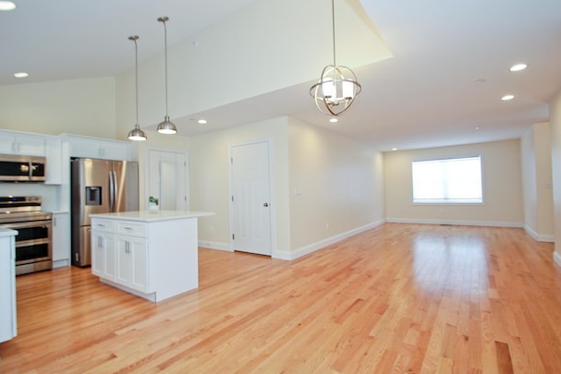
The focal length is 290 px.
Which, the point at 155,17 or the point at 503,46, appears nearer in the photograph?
the point at 503,46

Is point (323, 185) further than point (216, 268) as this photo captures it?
Yes

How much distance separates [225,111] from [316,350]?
3453 mm

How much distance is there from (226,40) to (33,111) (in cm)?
352

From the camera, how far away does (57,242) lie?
4.51 m

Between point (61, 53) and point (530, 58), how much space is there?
5.57 metres

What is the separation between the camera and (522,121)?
17.5ft

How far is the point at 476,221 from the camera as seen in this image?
7926mm

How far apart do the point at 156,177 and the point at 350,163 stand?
427cm

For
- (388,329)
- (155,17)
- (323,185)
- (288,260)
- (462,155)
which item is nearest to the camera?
(388,329)

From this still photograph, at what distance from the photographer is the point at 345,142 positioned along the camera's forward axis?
6624 mm

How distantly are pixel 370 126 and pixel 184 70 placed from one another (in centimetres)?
346

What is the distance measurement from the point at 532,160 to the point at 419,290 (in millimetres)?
4856

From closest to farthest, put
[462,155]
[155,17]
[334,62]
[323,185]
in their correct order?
[334,62] < [155,17] < [323,185] < [462,155]

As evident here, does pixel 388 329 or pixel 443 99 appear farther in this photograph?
pixel 443 99

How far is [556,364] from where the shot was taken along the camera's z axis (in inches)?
71.0

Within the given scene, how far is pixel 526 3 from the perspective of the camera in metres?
1.95

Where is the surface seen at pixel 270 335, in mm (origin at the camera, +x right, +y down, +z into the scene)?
(-77, 1158, 2273)

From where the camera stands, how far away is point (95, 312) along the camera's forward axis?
2.81m

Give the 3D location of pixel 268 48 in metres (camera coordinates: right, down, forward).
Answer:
(-0.15, -1.72, 3.59)

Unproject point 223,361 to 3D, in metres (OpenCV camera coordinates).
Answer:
(-0.38, 1.16, 1.95)

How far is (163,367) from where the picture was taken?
1.89m

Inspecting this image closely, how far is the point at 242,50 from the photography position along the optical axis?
386 cm
